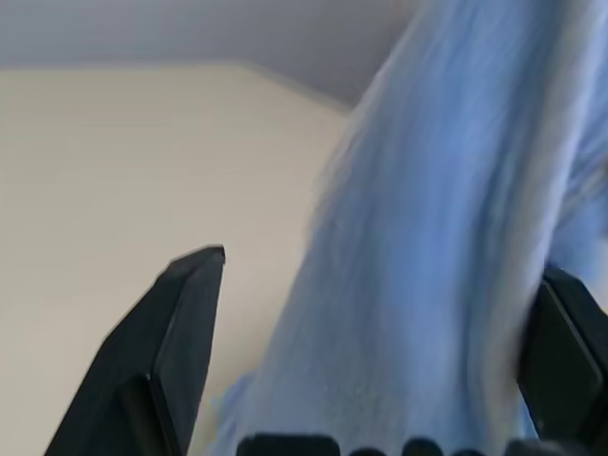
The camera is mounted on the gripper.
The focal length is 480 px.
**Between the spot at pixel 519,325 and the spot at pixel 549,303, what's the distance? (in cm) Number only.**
1.0

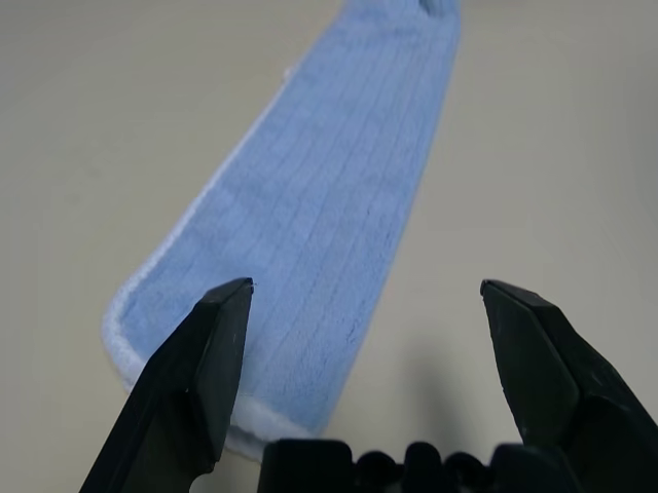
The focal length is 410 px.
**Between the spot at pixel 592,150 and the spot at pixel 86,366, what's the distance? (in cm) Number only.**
30.4

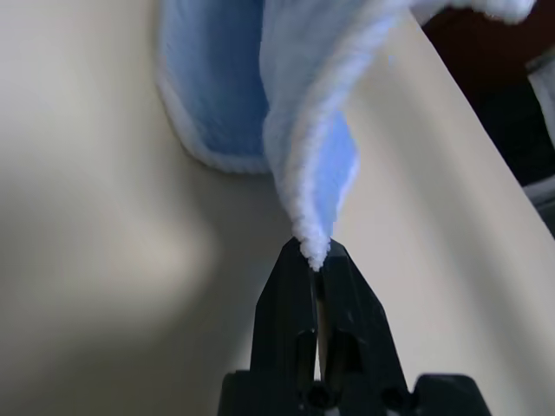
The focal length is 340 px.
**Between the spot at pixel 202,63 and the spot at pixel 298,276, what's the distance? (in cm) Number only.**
11.8

